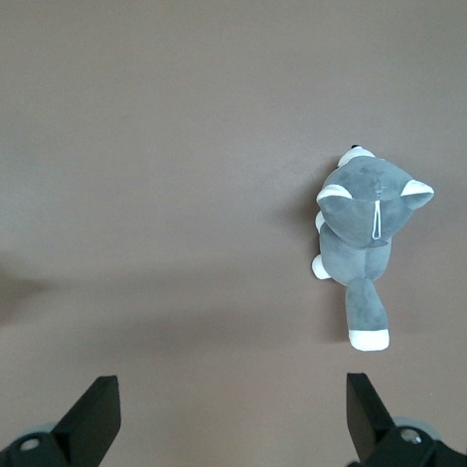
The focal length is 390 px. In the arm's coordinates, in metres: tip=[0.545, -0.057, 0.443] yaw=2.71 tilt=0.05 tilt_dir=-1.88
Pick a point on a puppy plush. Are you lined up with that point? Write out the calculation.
Puppy plush: pixel (368, 198)
Spot straight below the gripper: (251, 260)
Offset right in the image ≈ 0.140 m
Offset up in the image ≈ 0.090 m
Image right, in the arm's axes = (cos(yaw), sin(yaw)) = (cos(2.71), sin(2.71)) = (-0.908, 0.418)
Image up, in the arm's axes = (-sin(yaw), cos(yaw)) = (-0.418, -0.908)
Move = offset right × image right + offset up × image up = 0.140 × (-0.908, 0.418) + 0.090 × (-0.418, -0.908) = (-0.165, -0.023) m
Target = tip + move = (0.545, -0.057) + (-0.165, -0.023) = (0.380, -0.080) m
Length of the move = √((-0.165)² + (-0.023)²) = 0.167 m
Lined up (within 0.02 m)? 0.167 ≥ 0.02, so no
